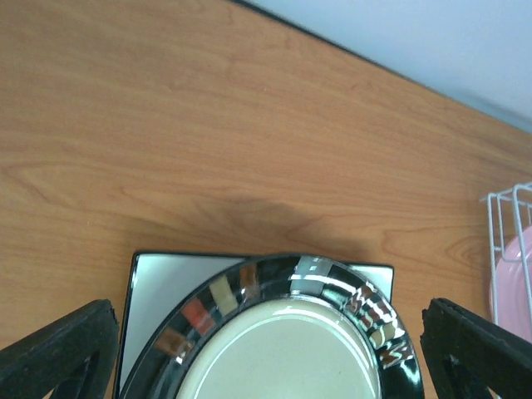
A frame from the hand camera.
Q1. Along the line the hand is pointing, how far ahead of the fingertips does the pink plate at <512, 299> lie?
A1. Roughly 19.4 cm

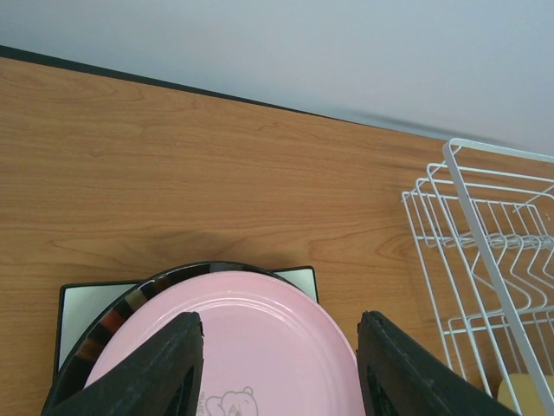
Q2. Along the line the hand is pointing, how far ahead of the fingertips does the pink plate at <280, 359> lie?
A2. Roughly 12.4 cm

